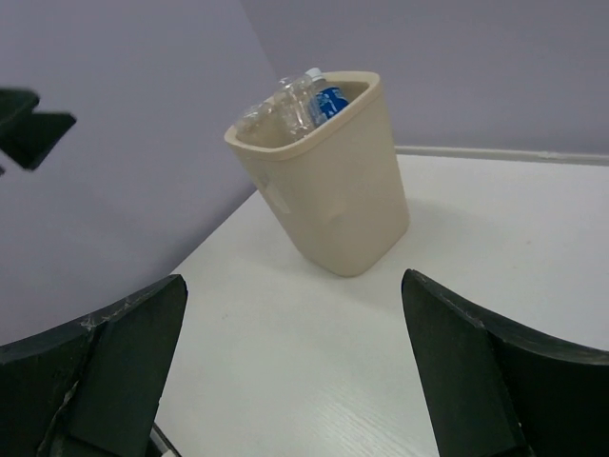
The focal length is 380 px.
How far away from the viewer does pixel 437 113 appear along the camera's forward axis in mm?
773

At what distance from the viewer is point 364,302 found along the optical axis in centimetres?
56.5

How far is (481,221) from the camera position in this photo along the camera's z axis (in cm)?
59.6

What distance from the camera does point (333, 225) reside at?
549mm

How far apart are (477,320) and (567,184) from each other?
0.62m

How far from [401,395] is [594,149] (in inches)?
20.73

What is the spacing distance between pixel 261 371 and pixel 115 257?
1.457 ft

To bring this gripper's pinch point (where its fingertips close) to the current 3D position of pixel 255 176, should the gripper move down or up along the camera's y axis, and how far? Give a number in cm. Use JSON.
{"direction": "up", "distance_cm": 9.9}

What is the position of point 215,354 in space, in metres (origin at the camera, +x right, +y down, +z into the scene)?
(-0.146, 0.198, 0.603)

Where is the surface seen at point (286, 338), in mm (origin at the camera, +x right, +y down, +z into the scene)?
(-30, 163, 572)

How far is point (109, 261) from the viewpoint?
0.79 metres

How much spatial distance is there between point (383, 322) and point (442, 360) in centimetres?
43.6

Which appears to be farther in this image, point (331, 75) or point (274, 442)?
point (331, 75)

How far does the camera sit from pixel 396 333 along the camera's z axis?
1.660ft

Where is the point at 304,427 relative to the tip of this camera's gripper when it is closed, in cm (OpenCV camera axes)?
(0.2, 22.1, 31.0)

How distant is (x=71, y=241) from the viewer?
2.386 feet

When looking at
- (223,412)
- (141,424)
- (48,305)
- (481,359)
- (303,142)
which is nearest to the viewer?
(481,359)

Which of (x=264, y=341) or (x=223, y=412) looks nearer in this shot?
(x=223, y=412)

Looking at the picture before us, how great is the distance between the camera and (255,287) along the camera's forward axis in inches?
26.97

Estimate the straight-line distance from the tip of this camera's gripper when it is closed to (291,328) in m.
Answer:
0.45

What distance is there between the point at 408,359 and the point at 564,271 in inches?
9.07

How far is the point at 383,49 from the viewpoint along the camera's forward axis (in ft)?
2.45

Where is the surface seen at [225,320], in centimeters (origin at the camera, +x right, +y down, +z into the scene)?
(-14.1, 15.5, 65.3)

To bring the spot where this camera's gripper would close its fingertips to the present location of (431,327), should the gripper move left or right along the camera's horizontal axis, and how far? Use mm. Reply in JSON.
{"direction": "right", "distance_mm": 43}

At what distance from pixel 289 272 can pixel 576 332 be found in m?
0.42

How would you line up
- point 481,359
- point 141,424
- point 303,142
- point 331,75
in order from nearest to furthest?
point 481,359 < point 141,424 < point 303,142 < point 331,75

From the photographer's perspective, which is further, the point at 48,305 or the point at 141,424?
the point at 48,305
